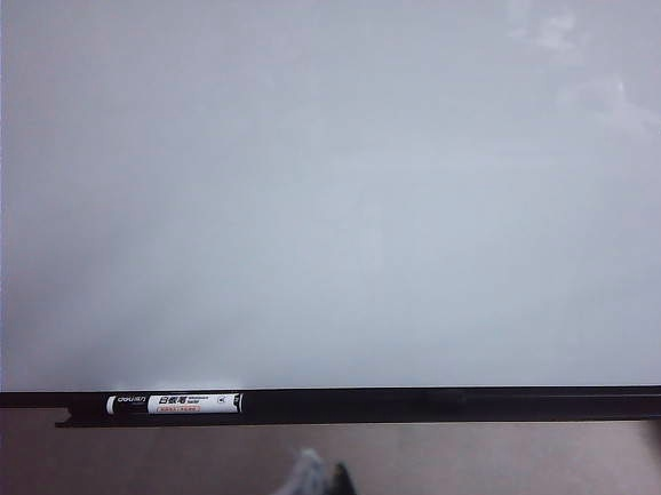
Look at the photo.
distance from fingertips to the whiteboard at <283, 193> (cm): 30.6
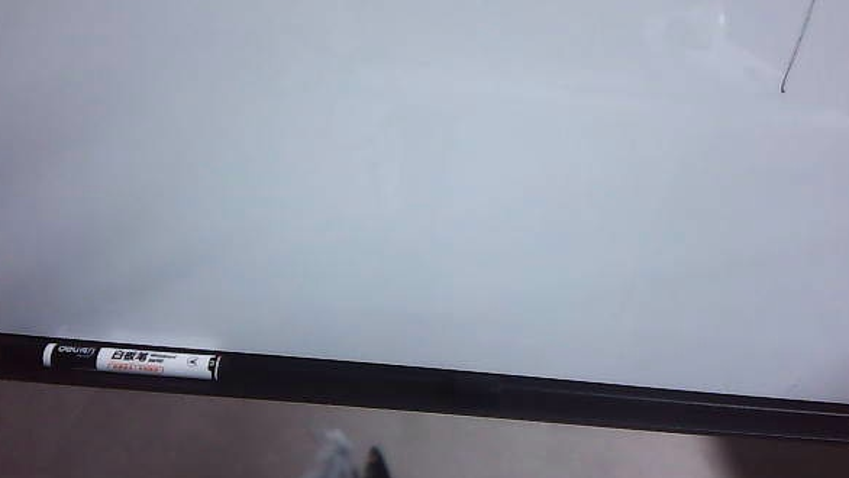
distance from fingertips to the whiteboard at <441, 115> (cm): 30.1
